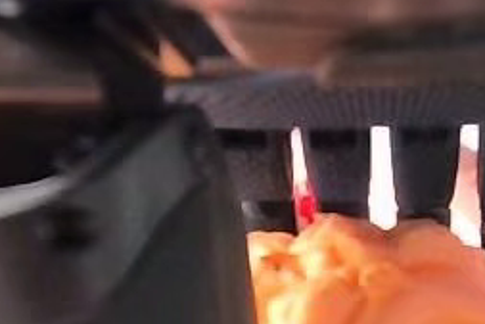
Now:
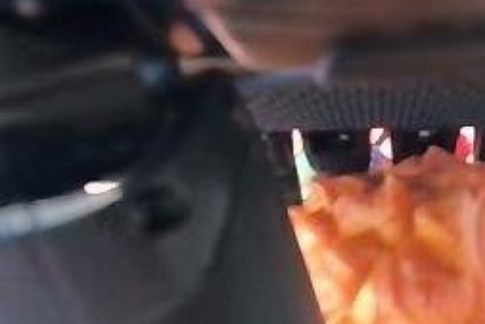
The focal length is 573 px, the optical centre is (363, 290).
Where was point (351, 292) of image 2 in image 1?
out of view
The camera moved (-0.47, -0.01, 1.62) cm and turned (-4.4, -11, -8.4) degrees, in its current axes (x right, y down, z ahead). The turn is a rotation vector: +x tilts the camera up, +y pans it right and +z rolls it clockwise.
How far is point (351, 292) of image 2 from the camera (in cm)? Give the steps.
Match in image 1: out of view, so can't triangulate
Estimated depth ≈ 10.6 cm
